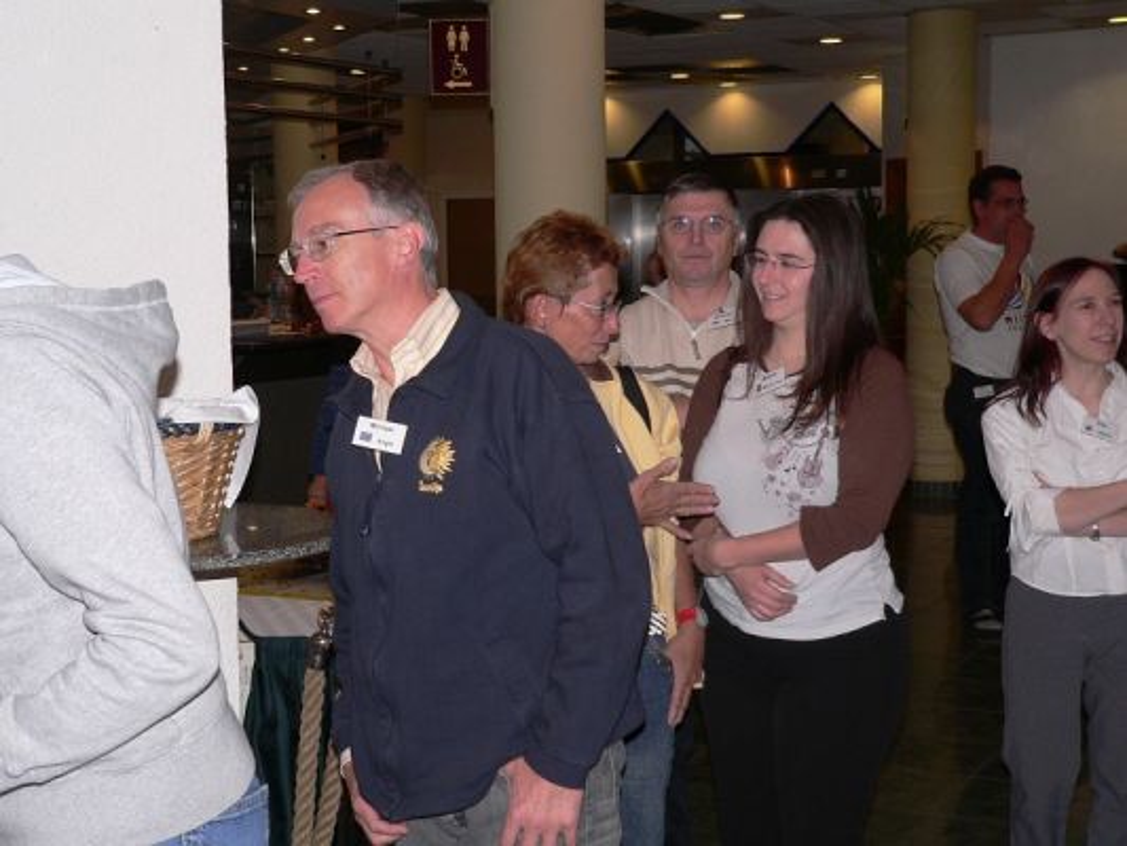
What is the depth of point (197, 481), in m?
1.990
